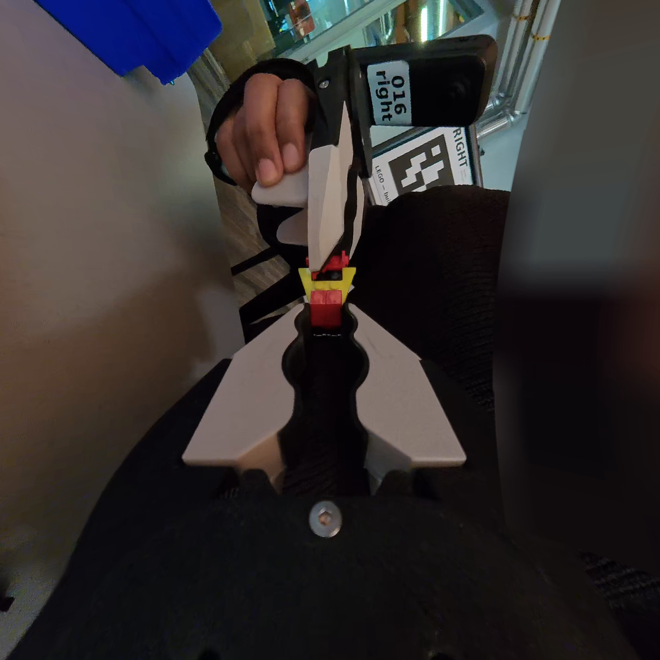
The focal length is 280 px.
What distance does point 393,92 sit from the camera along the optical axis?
0.643ft

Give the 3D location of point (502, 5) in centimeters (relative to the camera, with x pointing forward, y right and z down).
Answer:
(222.6, 138.3, -261.0)

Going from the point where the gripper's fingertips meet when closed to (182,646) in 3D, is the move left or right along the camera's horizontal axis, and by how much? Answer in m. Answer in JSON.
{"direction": "left", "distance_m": 0.020}

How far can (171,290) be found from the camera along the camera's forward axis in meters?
0.206

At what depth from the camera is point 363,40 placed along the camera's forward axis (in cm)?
354.9

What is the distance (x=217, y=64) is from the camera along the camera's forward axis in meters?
3.300

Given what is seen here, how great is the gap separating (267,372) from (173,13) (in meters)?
0.293

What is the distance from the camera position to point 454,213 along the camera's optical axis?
0.284 metres

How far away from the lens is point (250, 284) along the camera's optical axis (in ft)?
6.587

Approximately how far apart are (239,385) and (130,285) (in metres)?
0.141

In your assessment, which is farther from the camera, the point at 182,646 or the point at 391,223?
the point at 391,223

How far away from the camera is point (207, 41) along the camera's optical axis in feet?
0.752

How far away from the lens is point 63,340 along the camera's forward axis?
0.421 ft

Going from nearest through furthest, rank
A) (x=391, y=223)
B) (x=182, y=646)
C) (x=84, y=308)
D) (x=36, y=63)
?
(x=182, y=646)
(x=84, y=308)
(x=36, y=63)
(x=391, y=223)

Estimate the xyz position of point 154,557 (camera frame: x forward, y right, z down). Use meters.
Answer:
(0.045, -0.029, 0.037)

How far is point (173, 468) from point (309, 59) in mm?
4198

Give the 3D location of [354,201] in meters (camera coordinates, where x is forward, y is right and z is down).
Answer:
(0.182, 0.016, -0.085)

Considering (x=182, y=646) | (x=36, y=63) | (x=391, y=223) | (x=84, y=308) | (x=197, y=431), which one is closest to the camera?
(x=182, y=646)

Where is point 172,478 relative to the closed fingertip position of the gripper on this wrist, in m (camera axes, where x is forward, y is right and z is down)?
(-0.093, -0.034, 0.047)

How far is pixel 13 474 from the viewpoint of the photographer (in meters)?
0.099

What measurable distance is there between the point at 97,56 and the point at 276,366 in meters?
0.316

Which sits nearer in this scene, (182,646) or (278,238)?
(182,646)

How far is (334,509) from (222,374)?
54 mm

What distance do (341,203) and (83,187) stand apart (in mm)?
158

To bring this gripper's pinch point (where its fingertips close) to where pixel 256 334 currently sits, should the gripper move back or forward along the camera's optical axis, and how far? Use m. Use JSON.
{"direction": "forward", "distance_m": 0.172}

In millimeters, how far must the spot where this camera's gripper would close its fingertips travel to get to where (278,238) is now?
76

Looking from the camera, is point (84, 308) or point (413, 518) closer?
point (413, 518)
